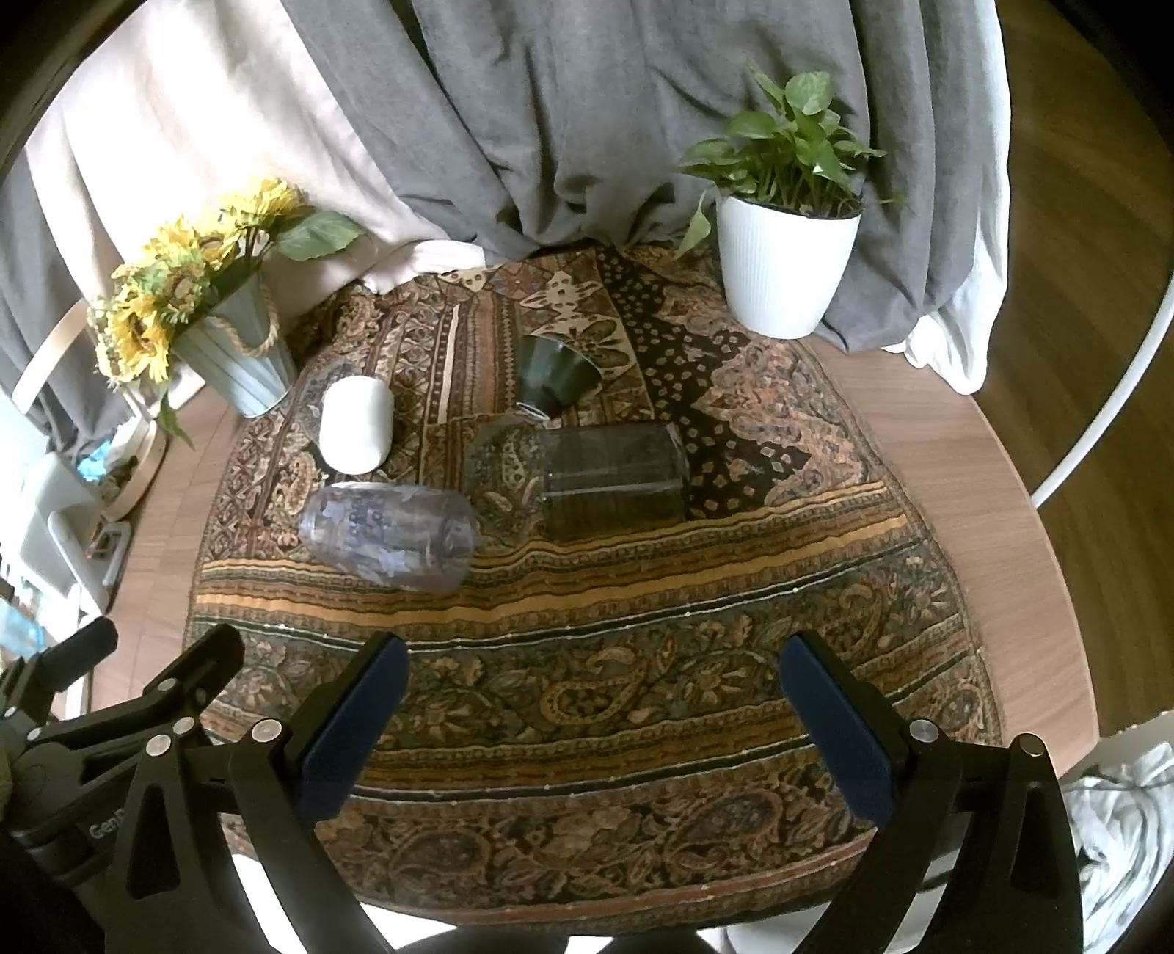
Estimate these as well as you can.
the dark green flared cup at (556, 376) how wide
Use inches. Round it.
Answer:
3 in
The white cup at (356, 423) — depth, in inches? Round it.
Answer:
13 in
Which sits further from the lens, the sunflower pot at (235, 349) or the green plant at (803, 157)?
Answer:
The sunflower pot
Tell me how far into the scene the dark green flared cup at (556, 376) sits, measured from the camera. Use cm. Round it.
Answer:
35 cm
